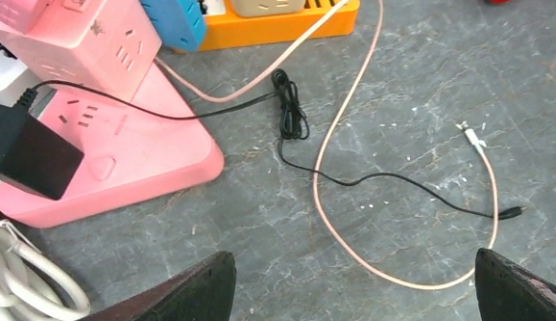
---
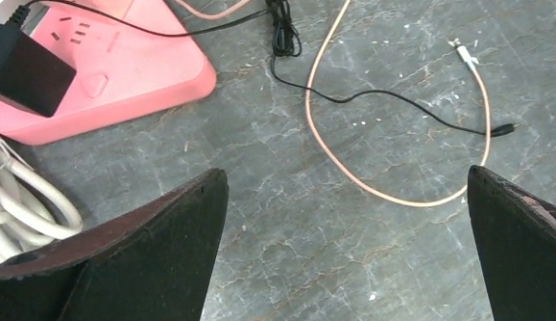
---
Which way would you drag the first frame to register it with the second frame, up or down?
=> up
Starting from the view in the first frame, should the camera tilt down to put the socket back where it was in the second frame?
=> yes
